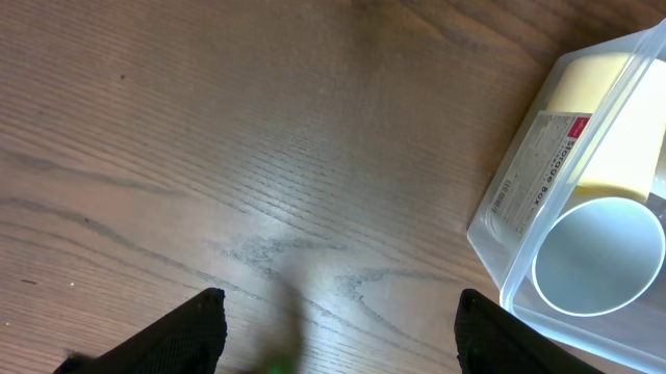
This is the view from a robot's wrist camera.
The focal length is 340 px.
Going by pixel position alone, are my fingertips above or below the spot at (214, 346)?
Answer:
above
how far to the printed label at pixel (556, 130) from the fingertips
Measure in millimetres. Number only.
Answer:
192
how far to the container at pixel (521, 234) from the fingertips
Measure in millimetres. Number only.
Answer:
152
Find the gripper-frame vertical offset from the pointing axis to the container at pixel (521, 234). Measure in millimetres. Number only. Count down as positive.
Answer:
40
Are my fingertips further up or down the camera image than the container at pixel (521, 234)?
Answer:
down
